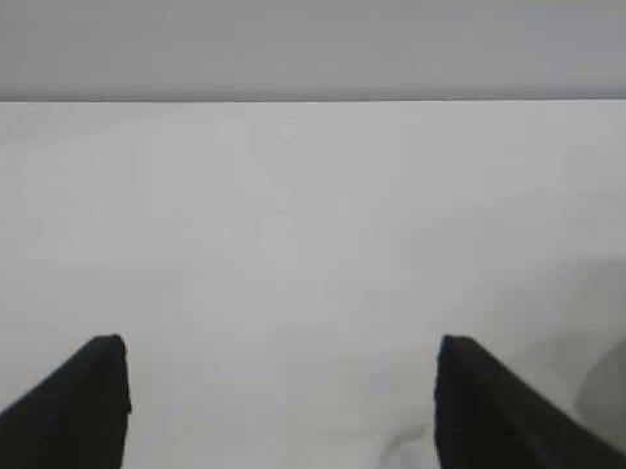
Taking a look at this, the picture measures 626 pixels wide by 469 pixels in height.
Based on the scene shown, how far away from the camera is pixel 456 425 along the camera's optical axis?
0.370 feet

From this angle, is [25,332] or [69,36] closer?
[25,332]

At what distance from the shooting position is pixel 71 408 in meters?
0.092

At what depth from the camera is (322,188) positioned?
444 mm

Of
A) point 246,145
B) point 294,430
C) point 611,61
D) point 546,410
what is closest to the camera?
point 546,410

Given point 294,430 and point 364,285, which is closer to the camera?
point 294,430

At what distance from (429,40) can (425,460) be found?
1.000 ft

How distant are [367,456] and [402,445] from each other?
0.76 inches

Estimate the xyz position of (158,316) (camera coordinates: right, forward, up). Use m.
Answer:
(-0.084, 0.362, -0.045)

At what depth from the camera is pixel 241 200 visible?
1.402 feet

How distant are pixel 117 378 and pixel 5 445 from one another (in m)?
0.030

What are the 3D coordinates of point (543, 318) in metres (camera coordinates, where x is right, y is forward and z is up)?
(0.134, 0.397, -0.049)

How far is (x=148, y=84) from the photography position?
0.485 meters

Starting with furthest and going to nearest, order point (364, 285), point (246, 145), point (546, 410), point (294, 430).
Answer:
point (246, 145) > point (364, 285) > point (294, 430) > point (546, 410)

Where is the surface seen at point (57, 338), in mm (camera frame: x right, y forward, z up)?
(-133, 345, -54)

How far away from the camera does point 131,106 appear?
0.474 m

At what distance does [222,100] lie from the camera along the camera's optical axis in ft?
1.663

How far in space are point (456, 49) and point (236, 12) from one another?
169 millimetres

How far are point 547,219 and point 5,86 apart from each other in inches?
15.17

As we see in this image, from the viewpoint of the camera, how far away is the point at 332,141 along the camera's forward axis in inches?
18.75

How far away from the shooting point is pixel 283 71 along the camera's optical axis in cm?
49.8

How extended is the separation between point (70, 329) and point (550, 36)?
1.306 ft

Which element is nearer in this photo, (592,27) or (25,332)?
(25,332)
